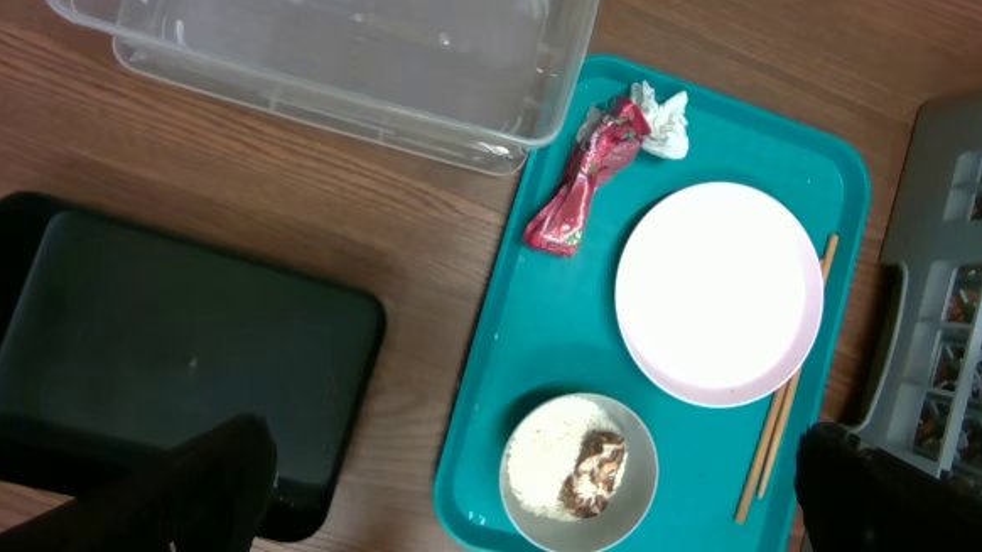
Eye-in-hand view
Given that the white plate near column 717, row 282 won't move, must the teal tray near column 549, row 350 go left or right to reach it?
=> right
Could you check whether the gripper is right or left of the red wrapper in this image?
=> left
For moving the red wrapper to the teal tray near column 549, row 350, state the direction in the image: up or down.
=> down
